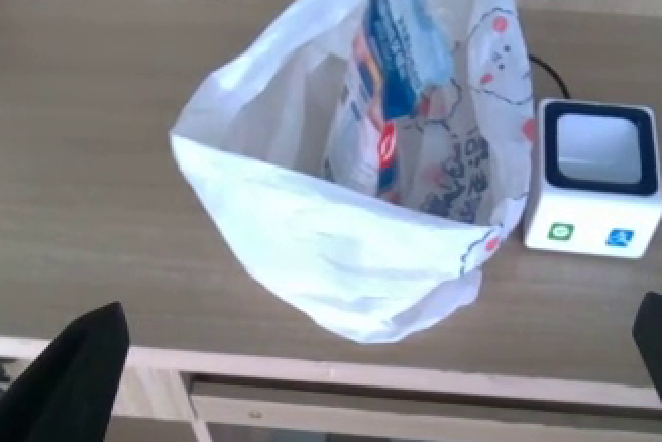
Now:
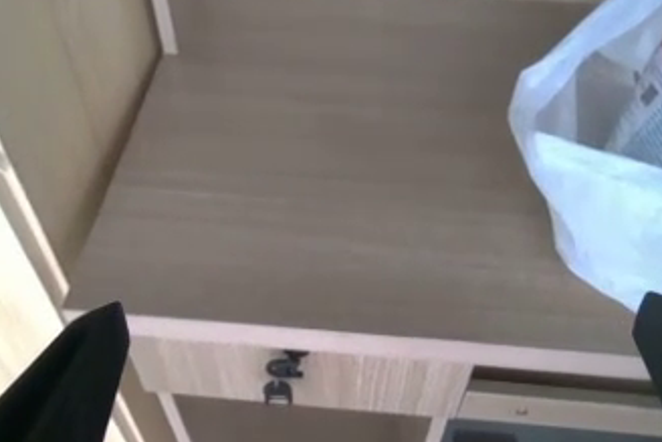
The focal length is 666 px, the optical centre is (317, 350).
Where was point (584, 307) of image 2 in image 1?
[267, 310]
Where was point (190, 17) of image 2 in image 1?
out of view
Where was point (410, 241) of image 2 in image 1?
[114, 245]
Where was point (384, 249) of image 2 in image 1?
[85, 253]
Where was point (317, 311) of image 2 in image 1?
out of view
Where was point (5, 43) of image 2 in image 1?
out of view
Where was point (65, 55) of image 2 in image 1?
out of view
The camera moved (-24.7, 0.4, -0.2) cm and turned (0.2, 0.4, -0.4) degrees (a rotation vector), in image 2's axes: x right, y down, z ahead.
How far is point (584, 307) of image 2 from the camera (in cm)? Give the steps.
Same point in image 1: (267, 310)
Lens distortion: small
Without the rotation = (267, 310) rotated by (-0.2, -0.4, 0.4) degrees = (263, 312)
Shift in x = 263 - 584 = -321 px
Pixels from centre = 263 - 317 = -54 px
Depth = (focal length × move right - pixels from centre × move ahead) / shift = (666 × (-24.7) - (-54) × (-0.2)) / (-321) = (-16450.2 - 10.8) / (-321) = -16461 / (-321) = 51.3 cm
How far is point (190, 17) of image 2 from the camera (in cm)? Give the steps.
Same point in image 1: out of view, so can't triangulate
Estimated depth ≈ 71.1 cm
